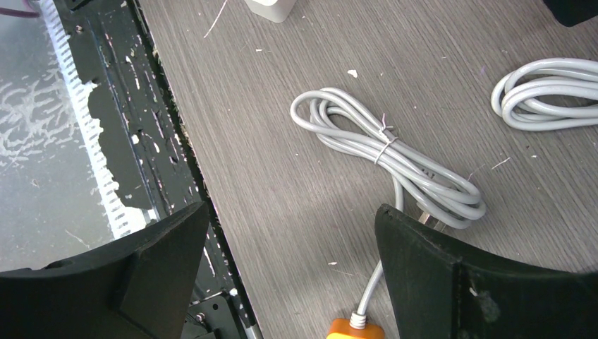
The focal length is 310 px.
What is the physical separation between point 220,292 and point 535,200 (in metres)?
0.303

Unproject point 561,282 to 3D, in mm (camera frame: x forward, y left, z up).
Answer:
(43, -38, -16)

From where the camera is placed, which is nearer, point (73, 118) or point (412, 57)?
point (412, 57)

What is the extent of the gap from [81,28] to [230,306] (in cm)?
40.3

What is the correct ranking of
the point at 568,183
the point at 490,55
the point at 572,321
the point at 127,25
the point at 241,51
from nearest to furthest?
the point at 572,321, the point at 568,183, the point at 490,55, the point at 241,51, the point at 127,25

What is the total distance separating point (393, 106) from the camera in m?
0.284

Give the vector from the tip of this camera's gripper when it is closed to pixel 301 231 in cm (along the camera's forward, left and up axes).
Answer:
(15.1, -0.9, -3.9)

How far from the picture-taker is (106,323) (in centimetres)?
7.2

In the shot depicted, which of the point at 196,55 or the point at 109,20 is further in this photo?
the point at 109,20

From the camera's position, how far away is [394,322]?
0.889 ft

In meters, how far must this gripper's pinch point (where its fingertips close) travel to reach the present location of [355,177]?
0.153

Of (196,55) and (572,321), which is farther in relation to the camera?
(196,55)

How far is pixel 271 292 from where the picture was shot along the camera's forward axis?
0.304 meters

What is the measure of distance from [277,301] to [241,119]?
0.192 m

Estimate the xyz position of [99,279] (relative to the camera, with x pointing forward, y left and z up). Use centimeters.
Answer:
(6.9, 4.5, -2.4)

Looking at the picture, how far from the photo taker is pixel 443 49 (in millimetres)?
275

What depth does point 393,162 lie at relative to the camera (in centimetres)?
25.2

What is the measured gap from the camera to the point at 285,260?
303mm

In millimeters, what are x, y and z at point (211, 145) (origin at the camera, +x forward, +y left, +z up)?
(336, 92, 30)

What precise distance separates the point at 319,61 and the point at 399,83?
8.3 centimetres

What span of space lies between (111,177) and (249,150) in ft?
0.597

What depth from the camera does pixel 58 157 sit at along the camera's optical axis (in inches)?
15.54

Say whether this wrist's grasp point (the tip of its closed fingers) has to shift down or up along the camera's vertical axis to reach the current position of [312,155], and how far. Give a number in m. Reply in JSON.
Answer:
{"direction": "up", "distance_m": 0.035}

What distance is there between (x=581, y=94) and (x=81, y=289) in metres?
0.301

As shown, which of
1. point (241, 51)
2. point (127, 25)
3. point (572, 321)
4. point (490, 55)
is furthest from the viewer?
point (127, 25)

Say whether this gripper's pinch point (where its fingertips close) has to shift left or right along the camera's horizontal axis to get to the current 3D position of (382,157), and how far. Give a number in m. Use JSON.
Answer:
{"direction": "right", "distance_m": 0.076}

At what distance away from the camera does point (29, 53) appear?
0.424m
